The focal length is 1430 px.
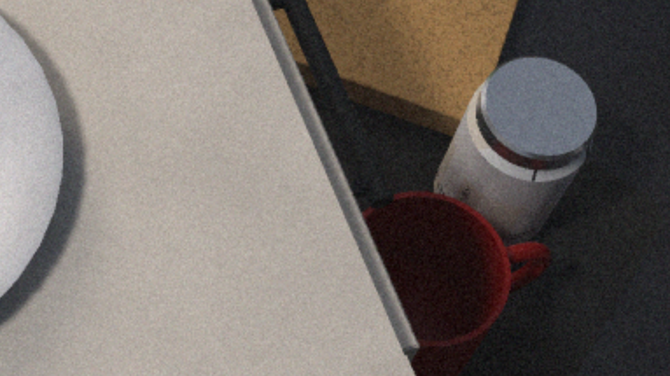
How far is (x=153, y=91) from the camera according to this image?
556mm

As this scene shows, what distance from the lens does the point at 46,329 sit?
0.50m

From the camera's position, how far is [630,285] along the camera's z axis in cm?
84.9

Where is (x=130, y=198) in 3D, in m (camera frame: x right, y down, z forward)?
(-0.077, 0.004, 0.533)

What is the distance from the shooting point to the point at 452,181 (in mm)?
813

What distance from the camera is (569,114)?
765 mm

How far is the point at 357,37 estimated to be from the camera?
87.4cm

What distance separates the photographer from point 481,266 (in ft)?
2.56

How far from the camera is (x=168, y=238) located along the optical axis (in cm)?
52.8

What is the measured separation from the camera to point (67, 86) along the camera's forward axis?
551mm
